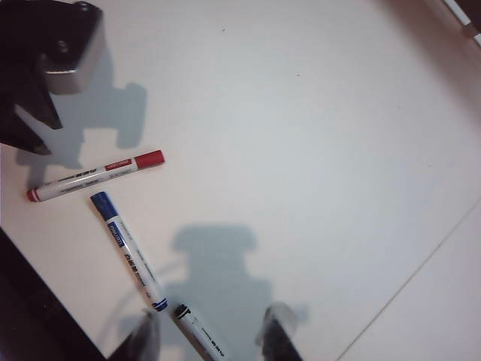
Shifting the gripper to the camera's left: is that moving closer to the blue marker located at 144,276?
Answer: yes
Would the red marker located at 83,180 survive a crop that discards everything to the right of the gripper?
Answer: yes
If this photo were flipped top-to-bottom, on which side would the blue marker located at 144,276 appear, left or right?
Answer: left
